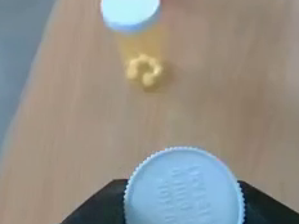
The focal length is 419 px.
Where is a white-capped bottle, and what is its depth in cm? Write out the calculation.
Position in the image: (182, 210)
Opposite edges: (124, 211), (244, 211)
Span in pixels = 244 − 124 = 120 px
True span ≈ 2.5 cm
Distance from the camera = focal length × true span / span in pixels = 419 × 2.5 / 120 = 8.7 cm
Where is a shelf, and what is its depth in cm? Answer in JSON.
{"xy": [273, 86], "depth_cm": 22.6}
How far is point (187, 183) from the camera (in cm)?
8.8
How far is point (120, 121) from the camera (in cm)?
22.7
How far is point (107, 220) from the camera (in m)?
0.079
